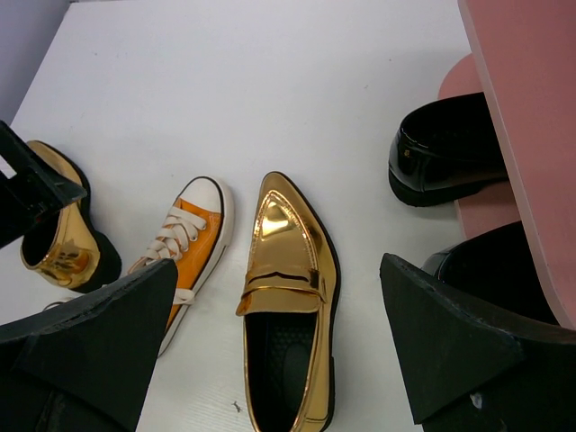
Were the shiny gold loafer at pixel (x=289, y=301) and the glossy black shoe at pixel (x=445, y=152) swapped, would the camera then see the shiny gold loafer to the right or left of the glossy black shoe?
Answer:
right
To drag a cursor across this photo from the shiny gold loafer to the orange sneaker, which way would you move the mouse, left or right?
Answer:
left
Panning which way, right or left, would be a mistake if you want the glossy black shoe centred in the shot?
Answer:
left
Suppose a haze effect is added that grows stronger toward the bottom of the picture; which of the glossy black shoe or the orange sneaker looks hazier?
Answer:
the orange sneaker
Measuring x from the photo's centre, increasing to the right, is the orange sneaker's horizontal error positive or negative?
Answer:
negative
